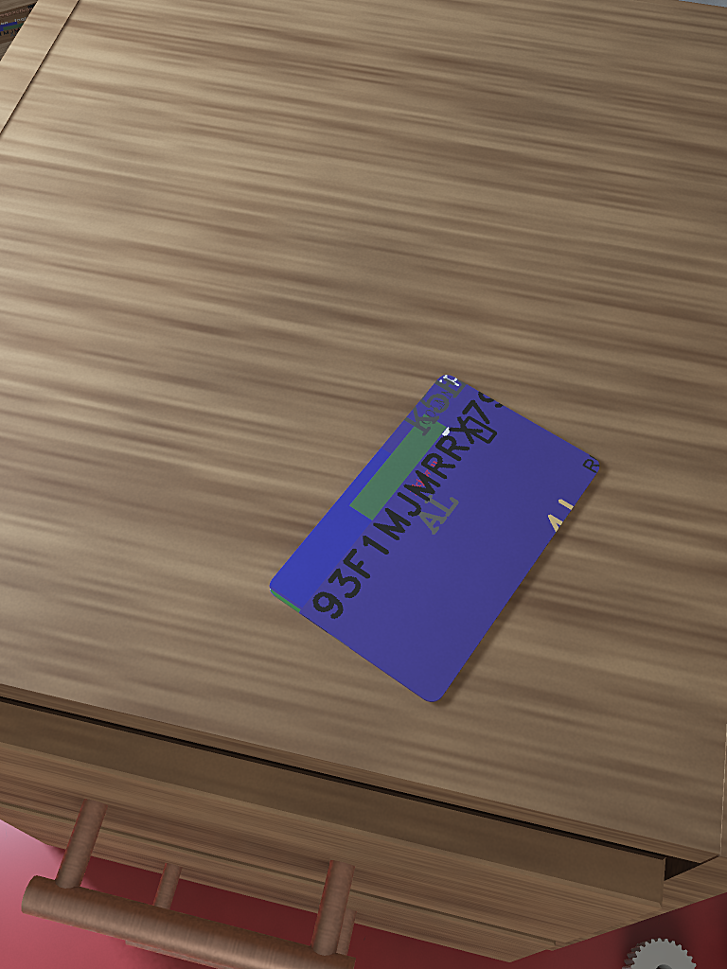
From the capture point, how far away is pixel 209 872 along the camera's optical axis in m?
0.428

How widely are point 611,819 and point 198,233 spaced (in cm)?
21.5

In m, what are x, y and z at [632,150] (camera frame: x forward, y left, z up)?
(0.335, -0.093, 0.115)

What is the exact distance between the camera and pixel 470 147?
13.21 inches

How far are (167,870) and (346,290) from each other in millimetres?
278

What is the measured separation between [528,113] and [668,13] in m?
0.080

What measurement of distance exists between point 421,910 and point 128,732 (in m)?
0.172

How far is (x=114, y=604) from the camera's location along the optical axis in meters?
0.254

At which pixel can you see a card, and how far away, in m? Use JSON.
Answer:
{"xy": [435, 535], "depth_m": 0.263}

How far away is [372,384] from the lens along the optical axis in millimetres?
287

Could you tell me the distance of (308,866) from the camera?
325 mm

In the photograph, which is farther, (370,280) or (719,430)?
(370,280)

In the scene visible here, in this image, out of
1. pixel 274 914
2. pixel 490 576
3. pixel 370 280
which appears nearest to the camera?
pixel 490 576

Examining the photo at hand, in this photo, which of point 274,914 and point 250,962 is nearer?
point 250,962

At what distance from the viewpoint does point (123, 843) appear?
0.403m

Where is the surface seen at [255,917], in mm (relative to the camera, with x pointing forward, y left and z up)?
(500, 56, -224)

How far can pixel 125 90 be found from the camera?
349mm

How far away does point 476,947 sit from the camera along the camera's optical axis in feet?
1.463
